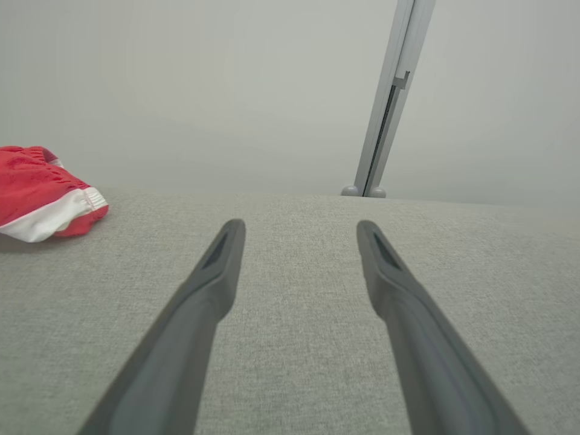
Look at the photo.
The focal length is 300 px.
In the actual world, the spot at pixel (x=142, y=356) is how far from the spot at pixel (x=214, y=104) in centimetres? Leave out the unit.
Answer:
59.3
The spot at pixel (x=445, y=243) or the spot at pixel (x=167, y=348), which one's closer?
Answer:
spot at pixel (x=167, y=348)
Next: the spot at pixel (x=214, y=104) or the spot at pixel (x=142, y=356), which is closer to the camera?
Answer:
spot at pixel (x=142, y=356)
